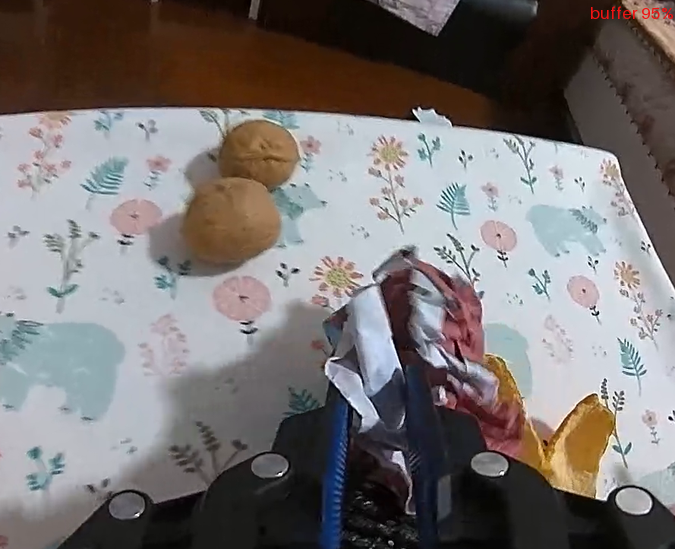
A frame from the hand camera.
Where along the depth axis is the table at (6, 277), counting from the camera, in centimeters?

About 16.3 cm.

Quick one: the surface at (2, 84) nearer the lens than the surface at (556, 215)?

no

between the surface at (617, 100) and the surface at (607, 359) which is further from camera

Probably the surface at (617, 100).

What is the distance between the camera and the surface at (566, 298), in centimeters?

It's roughly 22.9 cm from the lens.

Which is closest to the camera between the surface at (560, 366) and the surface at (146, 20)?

The surface at (560, 366), I think.

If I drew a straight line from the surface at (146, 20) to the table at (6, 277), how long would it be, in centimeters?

~138.3 cm

